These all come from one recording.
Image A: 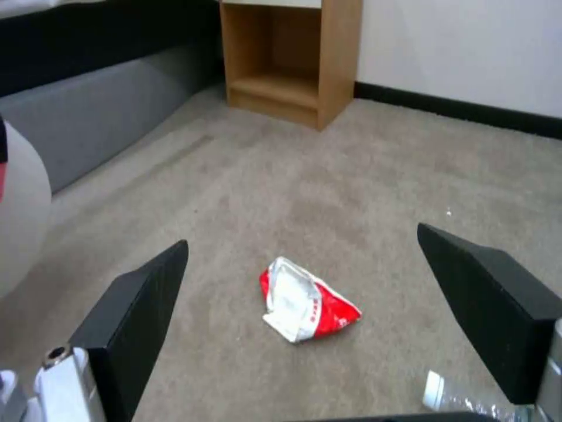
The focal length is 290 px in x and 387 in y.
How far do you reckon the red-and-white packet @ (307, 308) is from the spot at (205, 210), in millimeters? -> 330 mm
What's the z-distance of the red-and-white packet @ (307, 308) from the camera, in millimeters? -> 425 mm
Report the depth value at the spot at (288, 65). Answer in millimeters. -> 1248 mm
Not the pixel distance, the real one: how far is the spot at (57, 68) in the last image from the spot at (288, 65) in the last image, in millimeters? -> 825 mm
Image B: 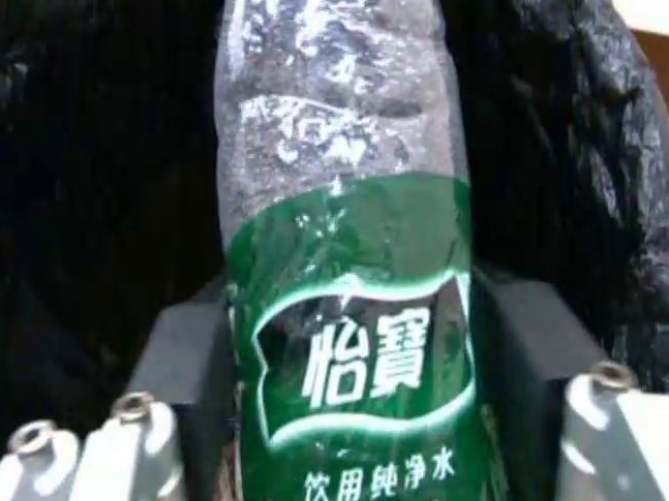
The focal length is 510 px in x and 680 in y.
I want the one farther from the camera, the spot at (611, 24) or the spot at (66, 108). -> the spot at (66, 108)
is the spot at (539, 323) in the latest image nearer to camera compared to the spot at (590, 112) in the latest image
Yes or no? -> yes
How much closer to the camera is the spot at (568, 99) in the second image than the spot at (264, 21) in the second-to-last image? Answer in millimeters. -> 1013 mm
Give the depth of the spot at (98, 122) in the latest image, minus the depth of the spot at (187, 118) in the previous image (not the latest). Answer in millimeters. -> -814 mm
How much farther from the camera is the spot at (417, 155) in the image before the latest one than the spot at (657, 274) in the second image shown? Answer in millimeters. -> 692 mm
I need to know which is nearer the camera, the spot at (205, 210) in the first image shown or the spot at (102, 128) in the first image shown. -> the spot at (205, 210) in the first image shown
